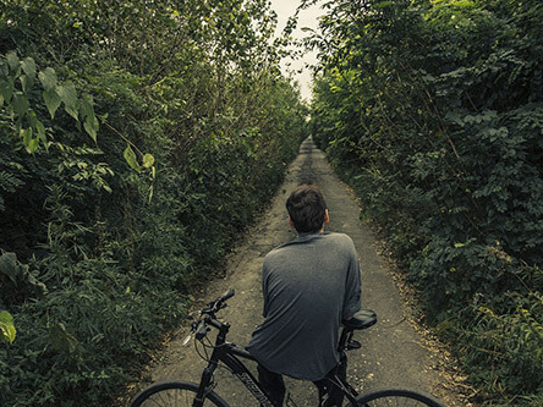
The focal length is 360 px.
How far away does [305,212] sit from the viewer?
2156mm

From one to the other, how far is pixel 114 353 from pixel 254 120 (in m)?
6.61

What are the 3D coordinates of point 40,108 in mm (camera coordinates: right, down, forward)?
(-2189, -901, 3517)

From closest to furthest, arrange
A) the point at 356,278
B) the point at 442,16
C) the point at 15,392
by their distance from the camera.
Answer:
the point at 356,278
the point at 15,392
the point at 442,16

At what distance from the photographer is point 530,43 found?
3.71 m

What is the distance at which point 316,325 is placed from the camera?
2056 millimetres

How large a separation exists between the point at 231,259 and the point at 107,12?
4.34 metres

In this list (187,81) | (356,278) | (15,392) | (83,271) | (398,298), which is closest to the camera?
(356,278)

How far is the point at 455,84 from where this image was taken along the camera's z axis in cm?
423

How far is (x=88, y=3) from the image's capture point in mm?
4191

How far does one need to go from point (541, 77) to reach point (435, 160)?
1299 mm

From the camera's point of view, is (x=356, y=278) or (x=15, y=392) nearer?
(x=356, y=278)

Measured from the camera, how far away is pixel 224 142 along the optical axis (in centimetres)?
643

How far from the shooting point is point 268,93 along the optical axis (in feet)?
33.0

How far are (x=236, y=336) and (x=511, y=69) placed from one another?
4.36m

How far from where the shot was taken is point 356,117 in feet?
35.1

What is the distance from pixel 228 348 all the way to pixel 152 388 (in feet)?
1.79

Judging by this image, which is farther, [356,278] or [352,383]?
[352,383]

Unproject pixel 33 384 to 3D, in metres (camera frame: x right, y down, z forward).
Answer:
(-1.84, 1.41, 2.78)

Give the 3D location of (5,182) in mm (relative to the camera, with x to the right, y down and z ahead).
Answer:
(-2288, -173, 3167)

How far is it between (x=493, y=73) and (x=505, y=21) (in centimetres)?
58

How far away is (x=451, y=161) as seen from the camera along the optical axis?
172 inches

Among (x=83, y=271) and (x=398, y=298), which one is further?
(x=398, y=298)
